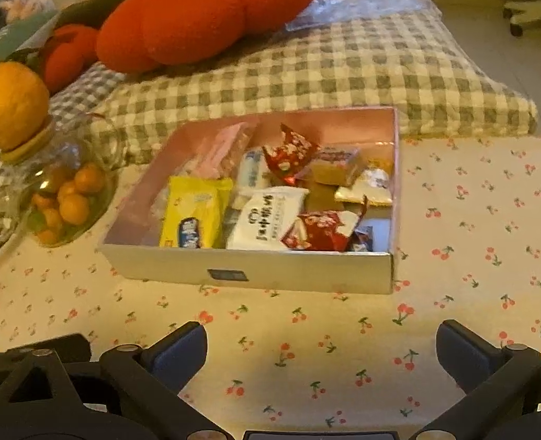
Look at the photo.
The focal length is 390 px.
Input: Please determine how far apart the white packet at pixel (267, 213) and the shallow pink-lined box at pixel (259, 271) are. Answer in mm. Roughly is fine.
Output: 59
Input: Where along the depth axis is the spot at pixel (503, 290), counting from the camera, in mm? Roughly is fine.
Output: 248
Input: What depth does the camera see the shallow pink-lined box at pixel (259, 271) at, in mm? Roughly is fine.
Output: 289
Input: Camera distance of the white packet at pixel (267, 213), in mm? Roughly is fine.
Output: 328
Input: How far is it from the spot at pixel (536, 323) over to the yellow packet at pixel (196, 211), in mm? Roughly is fine.
Output: 288
